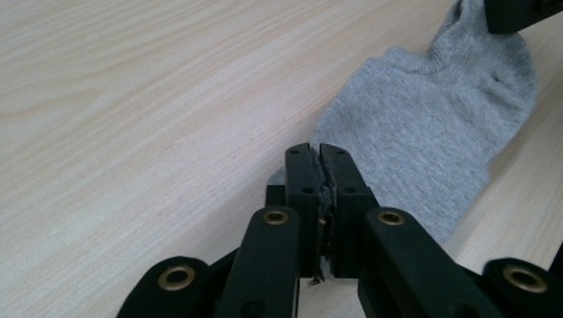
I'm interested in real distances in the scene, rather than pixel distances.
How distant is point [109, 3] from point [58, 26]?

3.8 cm

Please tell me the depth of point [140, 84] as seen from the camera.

18.8 cm

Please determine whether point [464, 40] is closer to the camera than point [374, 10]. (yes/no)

yes

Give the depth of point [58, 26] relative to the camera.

20.6 cm

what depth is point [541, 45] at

24.6 cm

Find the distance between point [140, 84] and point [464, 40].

19.0 cm

